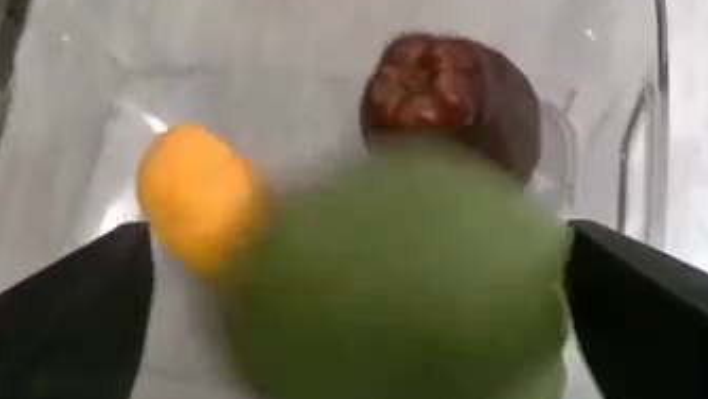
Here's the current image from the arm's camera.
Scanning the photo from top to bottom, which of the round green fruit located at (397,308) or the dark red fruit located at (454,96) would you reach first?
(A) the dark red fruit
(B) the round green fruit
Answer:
A
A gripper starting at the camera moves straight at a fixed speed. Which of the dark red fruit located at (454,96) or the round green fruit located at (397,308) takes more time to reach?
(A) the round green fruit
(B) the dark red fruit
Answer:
B
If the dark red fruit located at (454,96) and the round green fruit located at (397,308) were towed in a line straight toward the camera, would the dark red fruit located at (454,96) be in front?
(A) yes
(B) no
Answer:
B
